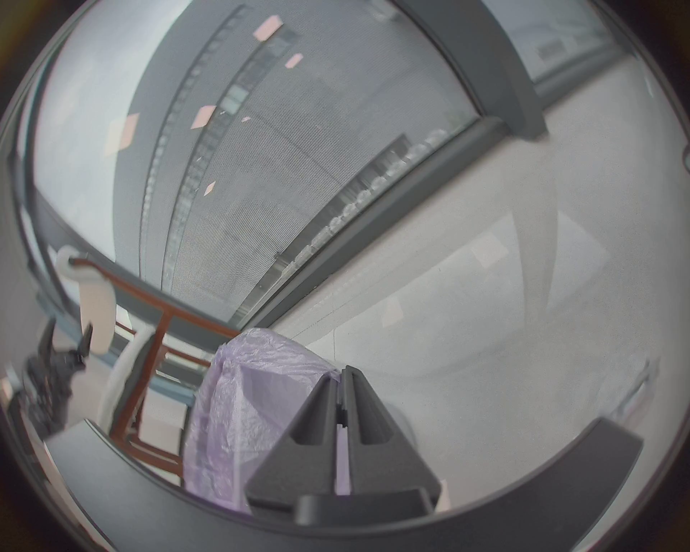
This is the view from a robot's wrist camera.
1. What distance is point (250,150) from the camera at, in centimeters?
It's roughly 40.5 cm from the lens.
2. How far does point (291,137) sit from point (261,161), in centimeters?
They're about 10.6 cm apart.
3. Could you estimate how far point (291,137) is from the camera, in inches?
Point (291,137) sits about 15.4 in away.
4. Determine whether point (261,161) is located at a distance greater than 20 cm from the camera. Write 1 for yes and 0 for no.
1
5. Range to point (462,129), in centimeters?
It's about 33.6 cm away.
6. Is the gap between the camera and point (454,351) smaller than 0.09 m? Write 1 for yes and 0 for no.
0
